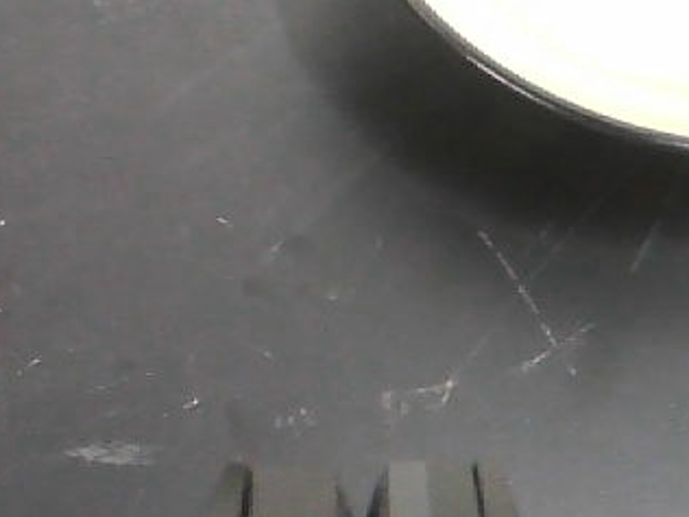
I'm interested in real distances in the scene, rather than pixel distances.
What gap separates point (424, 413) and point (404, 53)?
0.146m

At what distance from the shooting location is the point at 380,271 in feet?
1.127

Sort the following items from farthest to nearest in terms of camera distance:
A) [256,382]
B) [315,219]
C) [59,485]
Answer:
[315,219]
[256,382]
[59,485]

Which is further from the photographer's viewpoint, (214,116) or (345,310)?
(214,116)

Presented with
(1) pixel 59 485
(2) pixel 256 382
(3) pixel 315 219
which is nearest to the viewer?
(1) pixel 59 485

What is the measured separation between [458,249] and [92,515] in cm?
14.1

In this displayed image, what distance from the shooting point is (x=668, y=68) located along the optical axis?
35.1 centimetres

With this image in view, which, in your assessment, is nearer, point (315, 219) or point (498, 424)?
point (498, 424)

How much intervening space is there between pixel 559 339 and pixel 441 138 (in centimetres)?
8.5

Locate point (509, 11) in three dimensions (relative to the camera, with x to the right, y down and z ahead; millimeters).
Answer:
(53, -79, 346)

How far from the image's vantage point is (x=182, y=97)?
37.5 centimetres

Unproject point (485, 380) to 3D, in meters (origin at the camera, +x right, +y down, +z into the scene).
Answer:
(0.043, 0.037, 0.326)

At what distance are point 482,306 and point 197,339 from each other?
3.54 inches

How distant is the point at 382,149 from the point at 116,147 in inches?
3.52

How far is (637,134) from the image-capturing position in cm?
30.4

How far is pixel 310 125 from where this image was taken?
37.4 centimetres

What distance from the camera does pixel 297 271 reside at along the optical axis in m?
0.340

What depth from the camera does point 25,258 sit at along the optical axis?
33.2cm

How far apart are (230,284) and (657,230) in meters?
0.145

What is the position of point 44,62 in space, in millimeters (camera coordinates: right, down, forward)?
(-104, -68, 378)

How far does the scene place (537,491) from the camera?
30.8cm

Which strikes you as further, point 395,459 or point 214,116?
point 214,116

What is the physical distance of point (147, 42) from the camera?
15.30 inches
